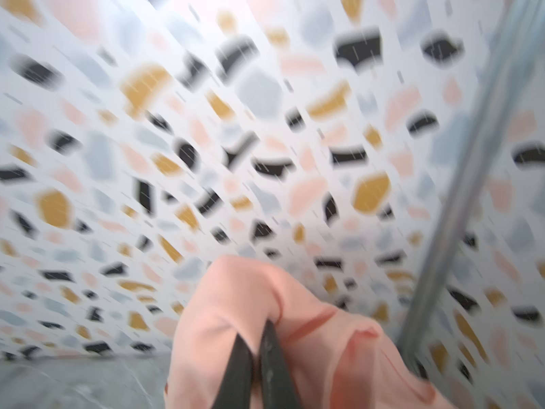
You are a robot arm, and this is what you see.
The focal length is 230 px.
### For this photo, is pixel (384, 287) or pixel (335, 42) closer to the camera? Answer in a sentence.
Weighing pixel (384, 287) against pixel (335, 42) for camera distance, the nearer is pixel (335, 42).

### Please tell me the depth of pixel (263, 157) as seen from the camera. Answer in a sentence.
Pixel (263, 157) is at a depth of 33.2cm.

### What depth would a depth sensor at the camera report for pixel (44, 344)? Answer in a sentence.
Pixel (44, 344) sits 46.6cm from the camera.

### How much distance separates the camera from pixel (203, 209)? Answer in a sentence.
The image puts pixel (203, 209) at a depth of 36.1cm.

### camera to pixel (87, 166) distance pls
Answer in a sentence.
Measured from the camera, pixel (87, 166) is 31.8cm away.

